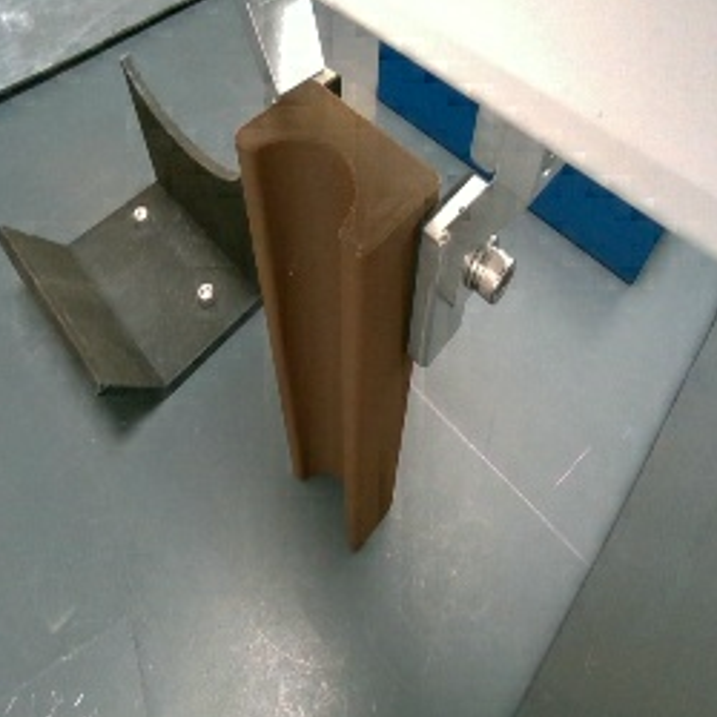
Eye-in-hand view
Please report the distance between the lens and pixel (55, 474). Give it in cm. The distance between the lens and pixel (55, 474) is 23 centimeters.
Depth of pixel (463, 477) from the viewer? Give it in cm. From the lens, pixel (463, 477) is about 24 centimeters away.
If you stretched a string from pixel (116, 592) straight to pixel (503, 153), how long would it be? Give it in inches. Pixel (503, 153) lies at a distance from pixel (116, 592) of about 8 inches.
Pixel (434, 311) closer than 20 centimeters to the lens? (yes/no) Yes
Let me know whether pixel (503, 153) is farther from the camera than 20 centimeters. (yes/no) No
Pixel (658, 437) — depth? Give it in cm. Along the camera's viewing axis, pixel (658, 437) is 24 centimeters out.
